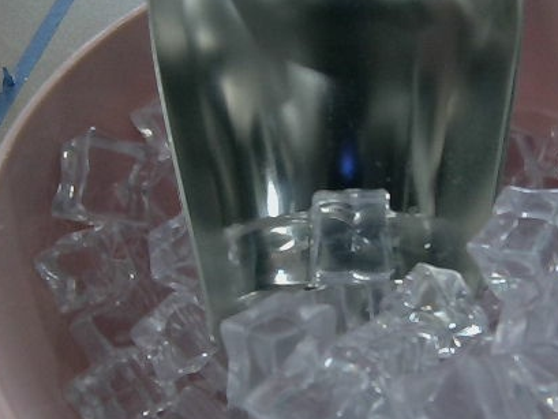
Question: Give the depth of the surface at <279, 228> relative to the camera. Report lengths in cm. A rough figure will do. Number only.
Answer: 17

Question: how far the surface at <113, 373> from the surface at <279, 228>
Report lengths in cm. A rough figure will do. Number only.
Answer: 6

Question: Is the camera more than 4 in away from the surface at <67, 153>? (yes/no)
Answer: yes

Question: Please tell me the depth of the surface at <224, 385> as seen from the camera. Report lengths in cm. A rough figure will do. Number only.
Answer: 17

